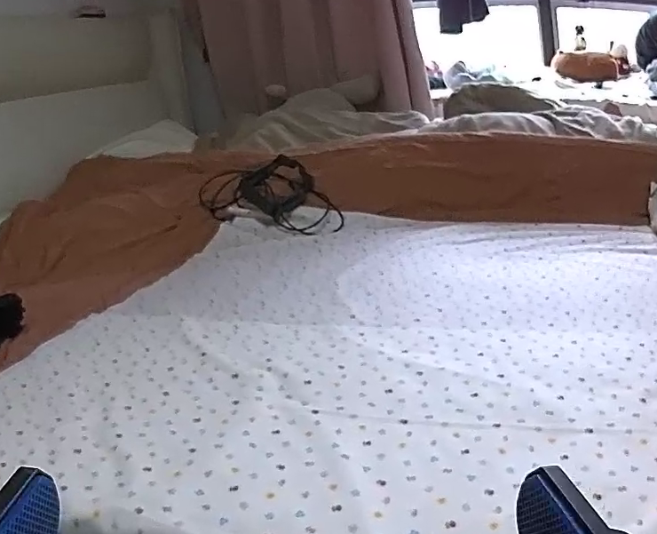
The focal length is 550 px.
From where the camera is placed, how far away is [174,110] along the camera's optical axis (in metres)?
2.051

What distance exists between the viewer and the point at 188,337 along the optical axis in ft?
2.167

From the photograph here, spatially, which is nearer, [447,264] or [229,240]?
[447,264]

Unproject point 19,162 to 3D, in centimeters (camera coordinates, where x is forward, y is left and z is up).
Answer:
(134.1, 85.2, 31.1)

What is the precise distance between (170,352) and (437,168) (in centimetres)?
71.4

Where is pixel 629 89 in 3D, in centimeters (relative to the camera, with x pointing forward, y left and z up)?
(198.5, -126.8, 76.7)

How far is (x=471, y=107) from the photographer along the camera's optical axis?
55.79 inches

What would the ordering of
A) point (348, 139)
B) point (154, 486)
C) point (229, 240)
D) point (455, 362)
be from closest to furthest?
1. point (154, 486)
2. point (455, 362)
3. point (229, 240)
4. point (348, 139)

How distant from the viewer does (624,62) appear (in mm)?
2222

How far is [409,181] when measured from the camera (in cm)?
113.0

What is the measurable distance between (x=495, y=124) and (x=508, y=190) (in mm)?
177

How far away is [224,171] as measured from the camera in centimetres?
118.6

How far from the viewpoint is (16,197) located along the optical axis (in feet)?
4.314

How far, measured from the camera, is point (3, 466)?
16.77 inches

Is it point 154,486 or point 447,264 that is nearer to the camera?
point 154,486

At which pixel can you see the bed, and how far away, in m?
(367, 378), 0.535 m

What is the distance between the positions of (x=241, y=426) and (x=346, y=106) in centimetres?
133.7

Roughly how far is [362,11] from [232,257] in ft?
4.085
